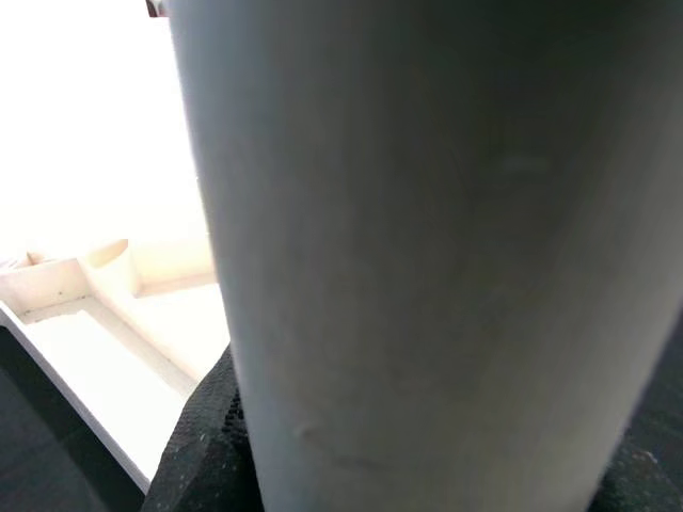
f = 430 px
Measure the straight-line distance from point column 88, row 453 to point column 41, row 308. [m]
0.127 metres

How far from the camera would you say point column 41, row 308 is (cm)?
28.6 centimetres

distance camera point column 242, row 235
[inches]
2.0 inches

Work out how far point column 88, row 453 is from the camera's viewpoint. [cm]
20.9 centimetres

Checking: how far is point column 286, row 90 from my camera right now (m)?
0.042 metres

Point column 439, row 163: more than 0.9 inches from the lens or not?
yep

